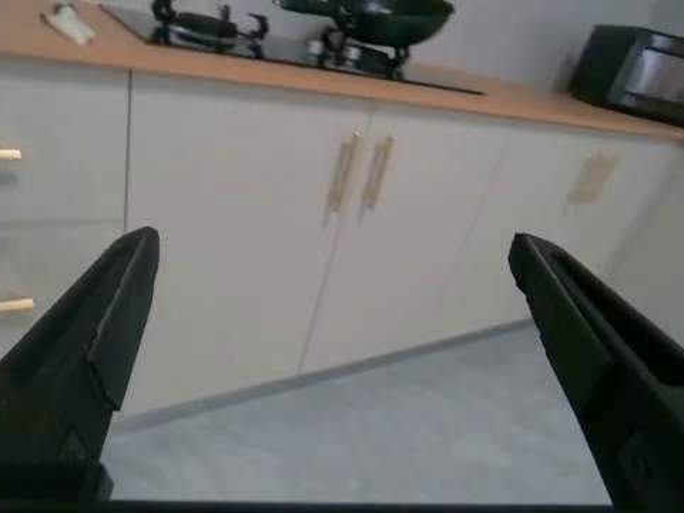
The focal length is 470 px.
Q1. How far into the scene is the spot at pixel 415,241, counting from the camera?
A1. I'd say 110.7 centimeters.

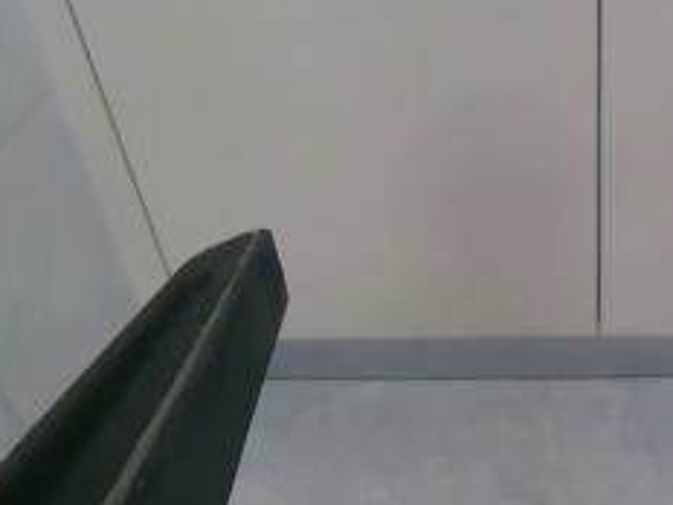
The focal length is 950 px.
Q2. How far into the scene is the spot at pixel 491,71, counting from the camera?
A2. I'd say 75.6 centimeters.

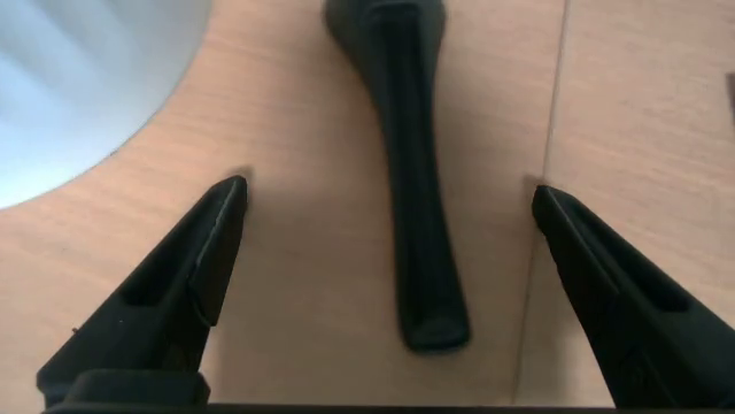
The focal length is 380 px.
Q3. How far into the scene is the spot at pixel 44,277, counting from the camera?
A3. I'd say 14.2 centimeters.

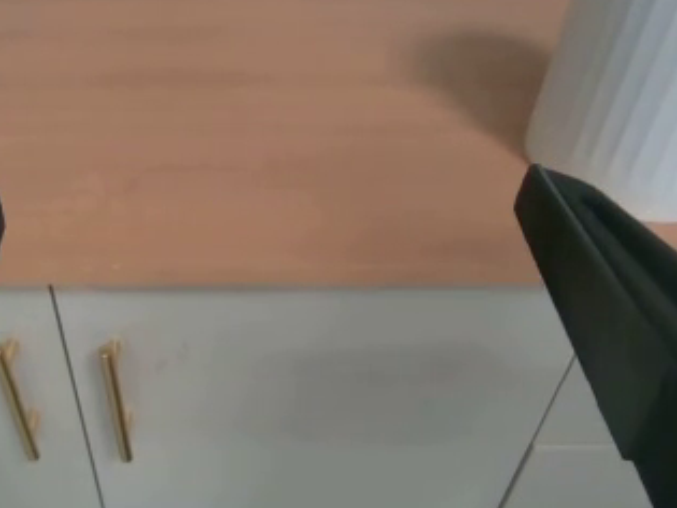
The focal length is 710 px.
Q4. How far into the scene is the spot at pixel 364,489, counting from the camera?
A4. I'd say 71.3 centimeters.

